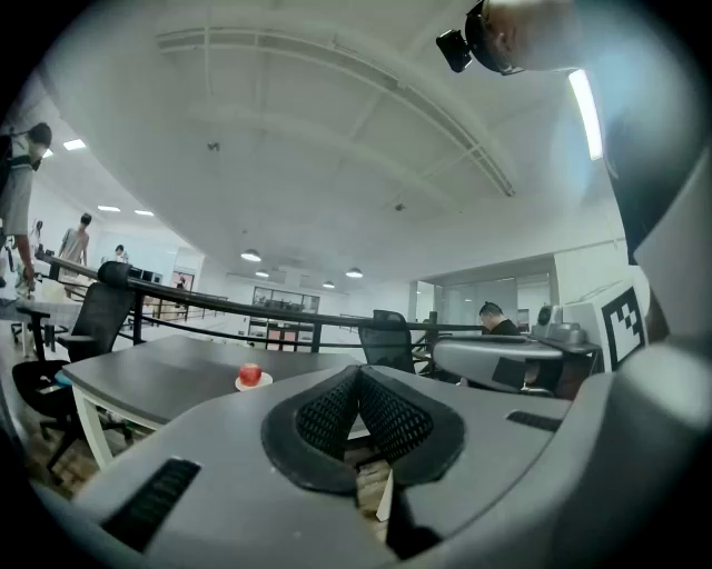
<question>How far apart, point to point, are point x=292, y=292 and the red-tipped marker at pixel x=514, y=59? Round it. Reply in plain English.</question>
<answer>I can't see the red-tipped marker here.</answer>
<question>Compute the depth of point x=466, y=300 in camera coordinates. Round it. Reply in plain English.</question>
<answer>Approximately 4.9 meters.</answer>
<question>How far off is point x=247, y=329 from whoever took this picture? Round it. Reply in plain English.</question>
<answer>I'd say 6.6 meters.</answer>
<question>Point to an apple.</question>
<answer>x=250, y=376</answer>
